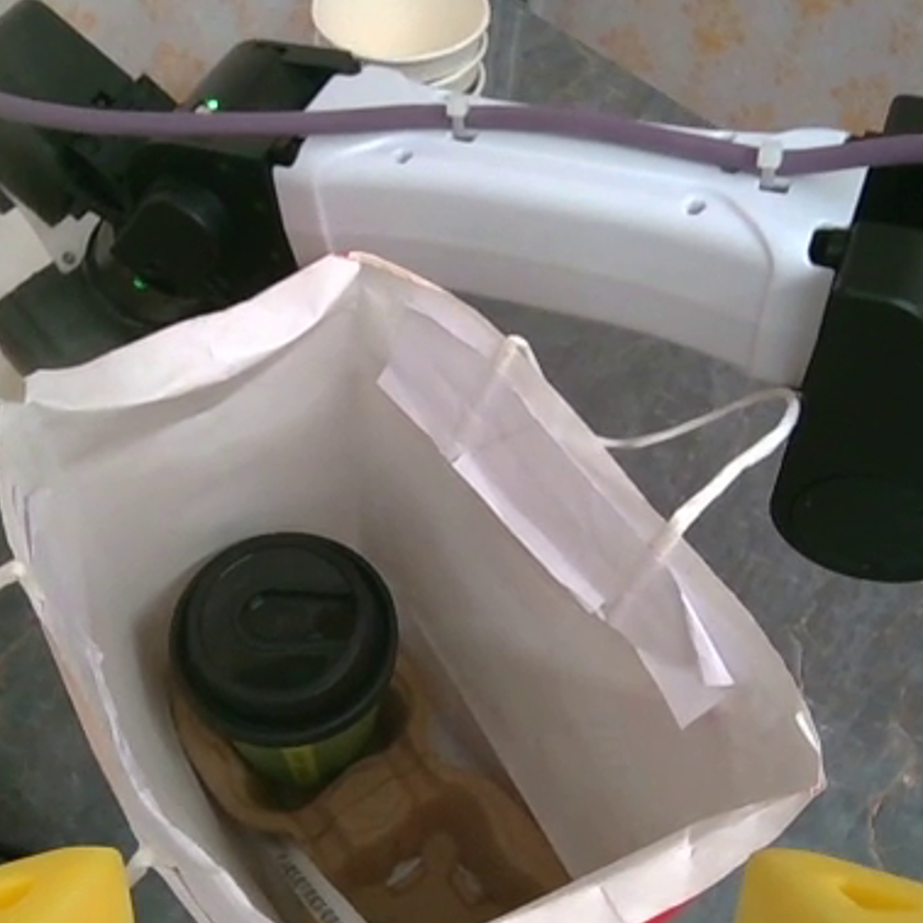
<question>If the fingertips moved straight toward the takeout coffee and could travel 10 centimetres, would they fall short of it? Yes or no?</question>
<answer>Yes.</answer>
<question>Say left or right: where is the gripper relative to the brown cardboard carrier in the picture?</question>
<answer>right</answer>
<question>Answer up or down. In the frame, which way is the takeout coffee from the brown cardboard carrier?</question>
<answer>up</answer>
